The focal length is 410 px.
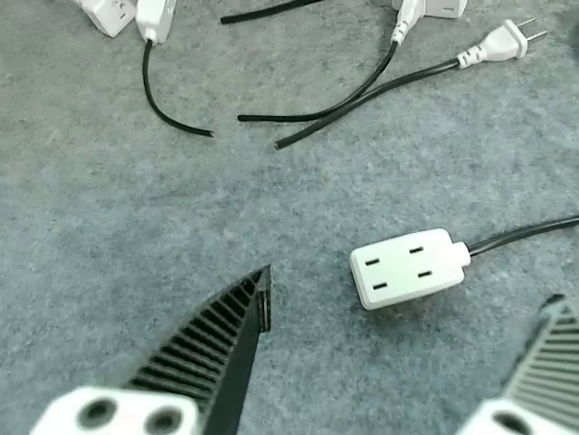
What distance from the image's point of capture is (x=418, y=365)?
7.63 inches

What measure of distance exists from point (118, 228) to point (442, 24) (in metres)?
0.251

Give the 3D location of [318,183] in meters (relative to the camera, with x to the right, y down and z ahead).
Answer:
(0.018, -0.021, 0.243)

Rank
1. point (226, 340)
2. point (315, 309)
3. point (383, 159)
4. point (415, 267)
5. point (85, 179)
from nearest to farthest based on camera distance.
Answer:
point (226, 340) < point (415, 267) < point (315, 309) < point (383, 159) < point (85, 179)

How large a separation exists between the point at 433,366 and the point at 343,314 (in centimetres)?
4.8

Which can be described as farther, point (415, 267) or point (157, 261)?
point (157, 261)

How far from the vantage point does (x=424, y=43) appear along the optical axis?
26.8cm

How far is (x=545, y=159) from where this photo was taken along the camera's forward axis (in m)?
0.219

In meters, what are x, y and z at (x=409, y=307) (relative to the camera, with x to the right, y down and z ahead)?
(0.060, 0.045, 0.205)

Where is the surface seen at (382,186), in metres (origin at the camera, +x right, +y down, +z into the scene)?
(0.053, -0.018, 0.233)

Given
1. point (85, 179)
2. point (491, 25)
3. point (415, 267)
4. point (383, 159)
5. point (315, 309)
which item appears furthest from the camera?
point (85, 179)

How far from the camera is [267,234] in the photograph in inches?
9.34

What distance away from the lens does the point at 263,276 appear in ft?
0.415

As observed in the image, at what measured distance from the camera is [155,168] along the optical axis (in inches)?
10.89

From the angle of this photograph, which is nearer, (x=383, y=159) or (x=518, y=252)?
(x=518, y=252)

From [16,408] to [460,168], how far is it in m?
0.284

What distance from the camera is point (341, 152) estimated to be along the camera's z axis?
0.249 metres

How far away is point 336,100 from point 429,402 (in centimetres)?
18.2

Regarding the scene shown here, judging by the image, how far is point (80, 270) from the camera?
0.257 metres

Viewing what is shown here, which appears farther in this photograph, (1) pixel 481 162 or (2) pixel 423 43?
(2) pixel 423 43

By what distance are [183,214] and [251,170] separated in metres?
0.051

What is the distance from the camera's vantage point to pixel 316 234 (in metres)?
0.231
